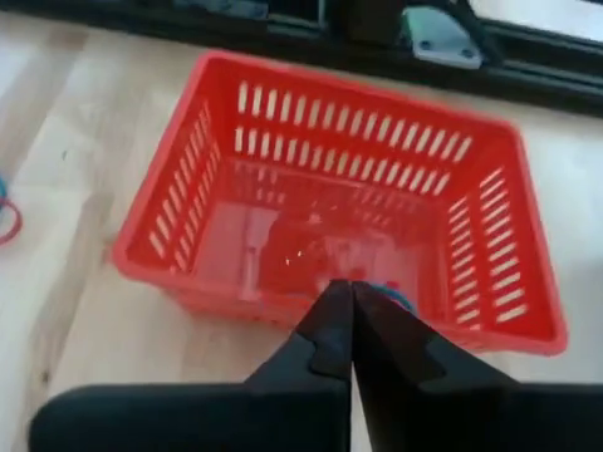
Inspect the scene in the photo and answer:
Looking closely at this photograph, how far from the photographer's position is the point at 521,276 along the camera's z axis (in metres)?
0.157

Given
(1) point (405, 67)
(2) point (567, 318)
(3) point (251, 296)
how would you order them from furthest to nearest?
(1) point (405, 67), (2) point (567, 318), (3) point (251, 296)

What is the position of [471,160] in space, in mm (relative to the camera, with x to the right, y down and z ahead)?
(86, -33, 204)

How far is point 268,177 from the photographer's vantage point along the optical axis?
218 mm

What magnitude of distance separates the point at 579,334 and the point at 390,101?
0.499 ft

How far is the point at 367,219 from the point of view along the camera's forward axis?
8.49 inches

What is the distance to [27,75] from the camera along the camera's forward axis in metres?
0.231

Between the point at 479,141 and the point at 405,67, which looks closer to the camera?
the point at 479,141

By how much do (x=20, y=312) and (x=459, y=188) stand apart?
20.9 centimetres

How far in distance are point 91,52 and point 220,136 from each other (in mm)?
117

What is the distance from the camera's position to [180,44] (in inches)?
10.55

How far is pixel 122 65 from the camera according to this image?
0.813 feet

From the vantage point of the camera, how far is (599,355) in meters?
0.197

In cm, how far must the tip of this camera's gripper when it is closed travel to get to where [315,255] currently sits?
9.1

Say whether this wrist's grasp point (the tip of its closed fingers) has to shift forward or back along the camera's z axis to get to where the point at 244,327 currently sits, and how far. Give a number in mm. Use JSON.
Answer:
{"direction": "forward", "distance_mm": 67}

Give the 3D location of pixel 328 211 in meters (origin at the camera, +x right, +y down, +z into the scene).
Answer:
(0.014, -0.008, 0.214)

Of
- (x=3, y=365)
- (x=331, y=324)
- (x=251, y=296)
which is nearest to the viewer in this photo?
(x=331, y=324)

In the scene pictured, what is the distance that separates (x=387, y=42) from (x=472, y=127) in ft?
0.346

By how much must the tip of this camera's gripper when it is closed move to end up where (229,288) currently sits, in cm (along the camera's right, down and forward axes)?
(-3.5, 0.0, 1.5)

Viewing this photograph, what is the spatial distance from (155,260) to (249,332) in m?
0.054

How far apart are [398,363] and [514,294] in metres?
0.116

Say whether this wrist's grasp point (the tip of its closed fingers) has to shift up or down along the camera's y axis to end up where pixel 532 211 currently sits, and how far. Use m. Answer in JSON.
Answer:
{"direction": "up", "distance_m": 0.025}

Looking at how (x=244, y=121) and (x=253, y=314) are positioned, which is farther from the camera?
(x=244, y=121)

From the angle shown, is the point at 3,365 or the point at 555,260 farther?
the point at 555,260

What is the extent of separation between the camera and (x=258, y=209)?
0.208 meters

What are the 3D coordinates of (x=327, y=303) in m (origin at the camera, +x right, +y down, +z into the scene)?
(0.006, 0.017, 0.090)

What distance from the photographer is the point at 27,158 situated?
202mm
